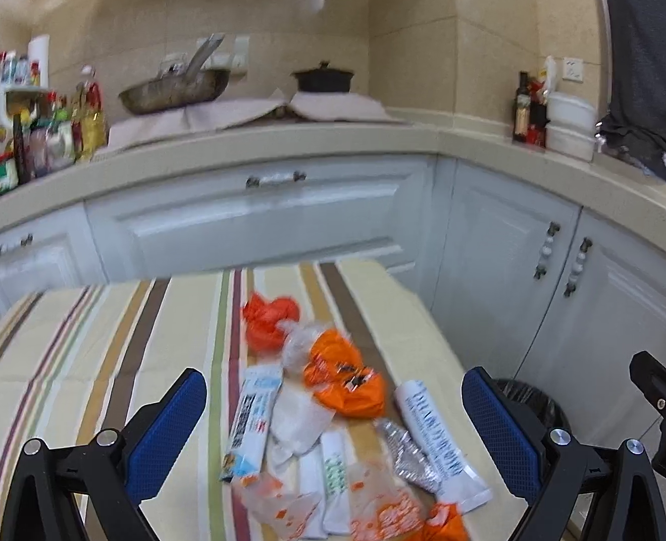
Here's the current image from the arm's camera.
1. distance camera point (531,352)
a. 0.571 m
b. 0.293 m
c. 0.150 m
a
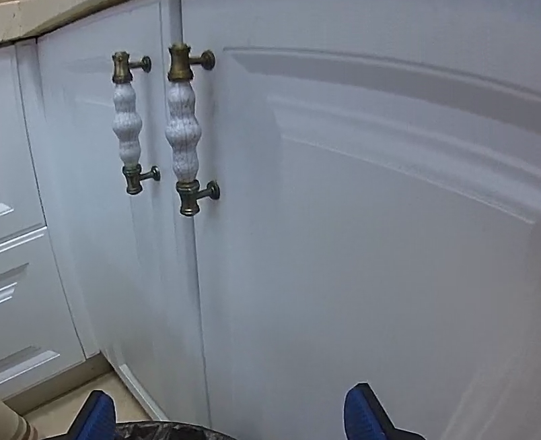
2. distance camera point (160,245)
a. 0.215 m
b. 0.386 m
b
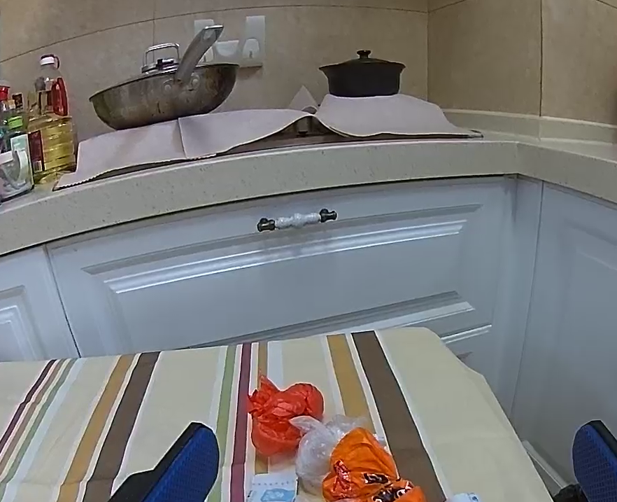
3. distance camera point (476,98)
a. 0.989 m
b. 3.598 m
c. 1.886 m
a
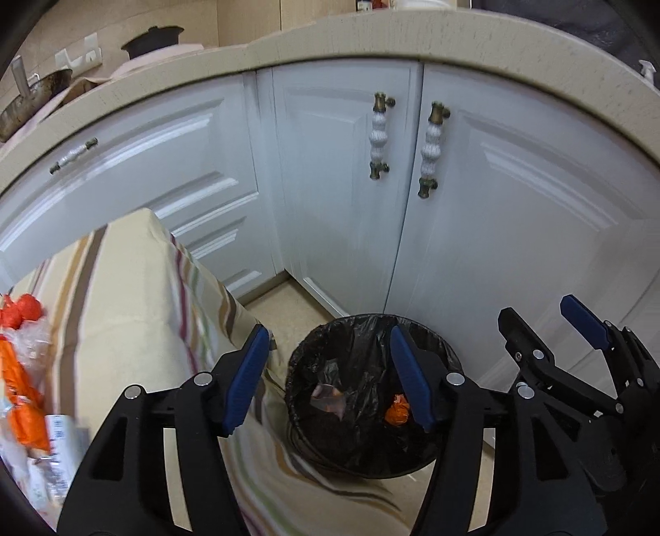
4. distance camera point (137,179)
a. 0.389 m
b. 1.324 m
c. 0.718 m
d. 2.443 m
a
